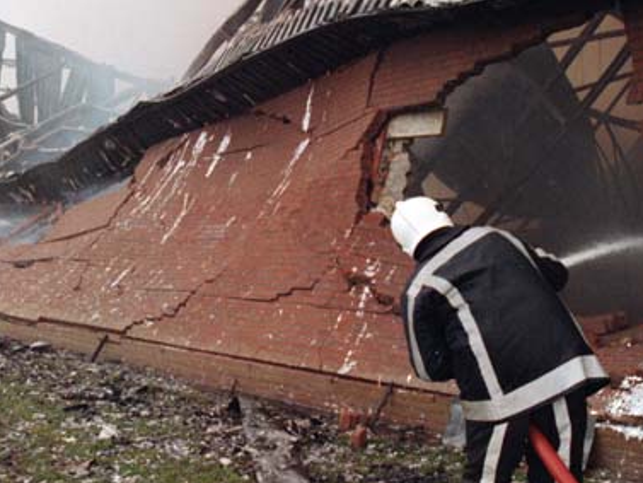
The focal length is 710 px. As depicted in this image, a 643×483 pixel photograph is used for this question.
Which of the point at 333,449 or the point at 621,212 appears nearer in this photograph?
the point at 333,449

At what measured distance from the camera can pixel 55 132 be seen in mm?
18217

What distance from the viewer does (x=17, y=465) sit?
4644mm

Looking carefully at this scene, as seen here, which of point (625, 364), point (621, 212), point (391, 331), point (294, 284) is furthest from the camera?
point (621, 212)

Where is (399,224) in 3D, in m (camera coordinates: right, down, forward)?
(0.34, -0.08, 3.07)

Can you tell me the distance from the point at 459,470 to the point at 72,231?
845 cm

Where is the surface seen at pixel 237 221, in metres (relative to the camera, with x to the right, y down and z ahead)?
(-0.92, -0.24, 7.88)

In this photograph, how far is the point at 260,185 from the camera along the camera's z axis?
781 centimetres

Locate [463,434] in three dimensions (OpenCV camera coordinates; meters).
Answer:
(0.95, 1.28, 4.76)

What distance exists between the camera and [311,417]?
5705 millimetres

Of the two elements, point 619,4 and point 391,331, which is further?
point 391,331

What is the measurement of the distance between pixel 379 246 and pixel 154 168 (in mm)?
5396

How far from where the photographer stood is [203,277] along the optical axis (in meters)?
7.79

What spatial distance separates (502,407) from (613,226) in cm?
629

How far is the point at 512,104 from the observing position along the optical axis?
8.88m

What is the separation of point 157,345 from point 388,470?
12.9 ft

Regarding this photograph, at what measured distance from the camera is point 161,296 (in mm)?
8205

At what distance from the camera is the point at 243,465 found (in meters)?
4.65

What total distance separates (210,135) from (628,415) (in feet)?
21.7

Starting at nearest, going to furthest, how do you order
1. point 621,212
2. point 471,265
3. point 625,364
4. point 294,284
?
point 471,265
point 625,364
point 294,284
point 621,212

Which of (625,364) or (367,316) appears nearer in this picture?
(625,364)

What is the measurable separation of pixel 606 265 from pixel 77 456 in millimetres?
5935

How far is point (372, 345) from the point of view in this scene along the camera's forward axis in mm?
5567
